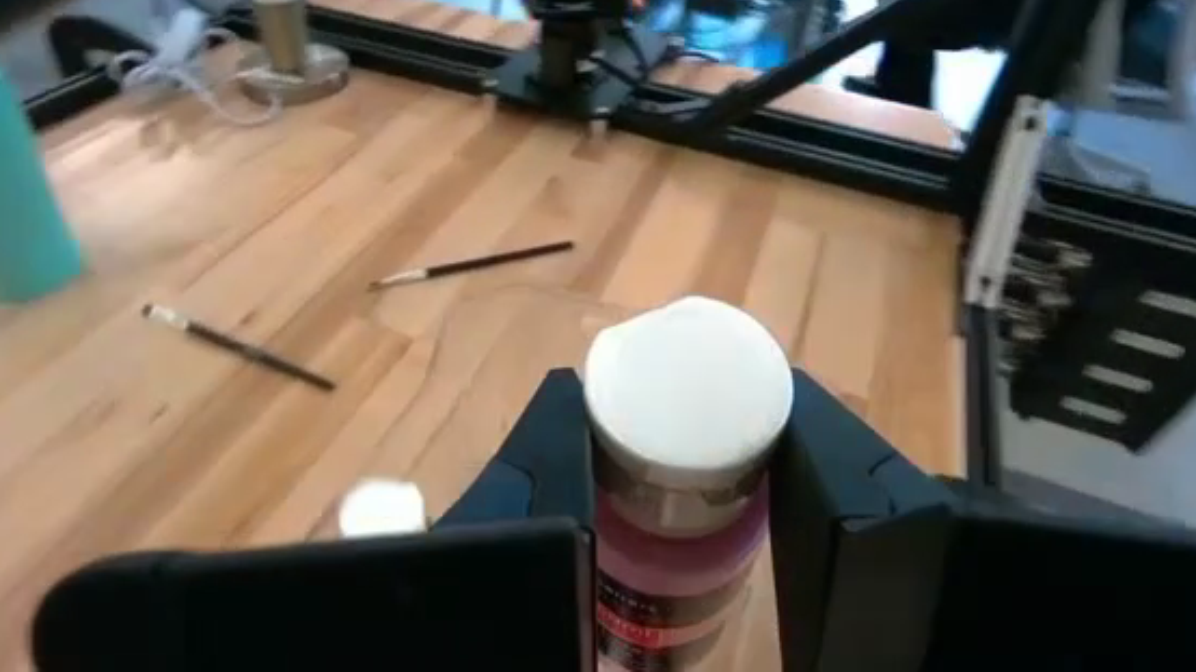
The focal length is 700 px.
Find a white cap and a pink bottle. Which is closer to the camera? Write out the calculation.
White cap: pixel (385, 502), depth ≈ 23.1 cm
Pink bottle: pixel (687, 368), depth ≈ 9.3 cm
Compare the depths: 9.3 < 23.1
Answer: pink bottle
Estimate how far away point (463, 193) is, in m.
0.548
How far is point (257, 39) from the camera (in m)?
0.717
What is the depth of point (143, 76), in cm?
59.5
